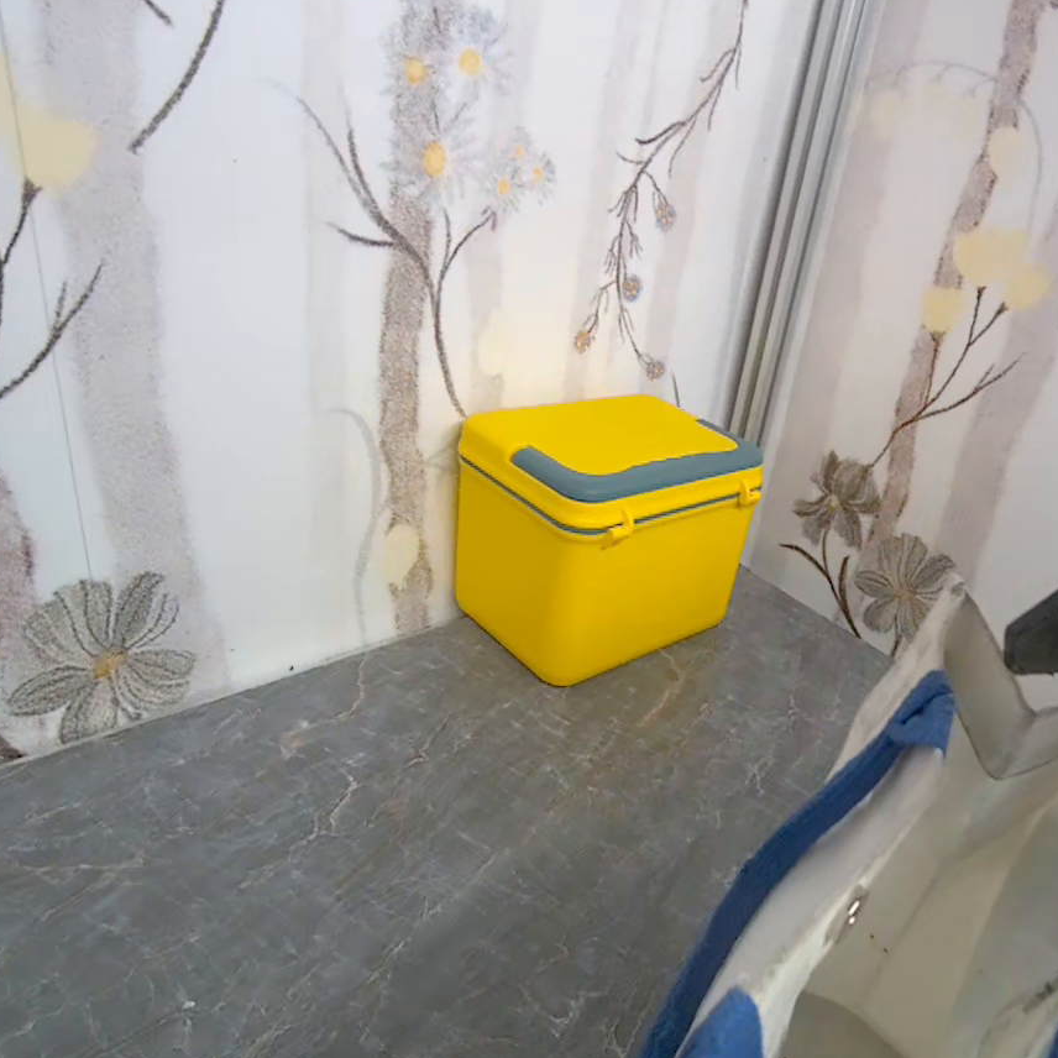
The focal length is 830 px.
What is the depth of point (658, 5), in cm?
54.6
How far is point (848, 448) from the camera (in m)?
0.721
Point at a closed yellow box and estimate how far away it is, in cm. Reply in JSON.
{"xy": [600, 540], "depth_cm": 51.8}
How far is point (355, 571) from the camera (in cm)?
56.5
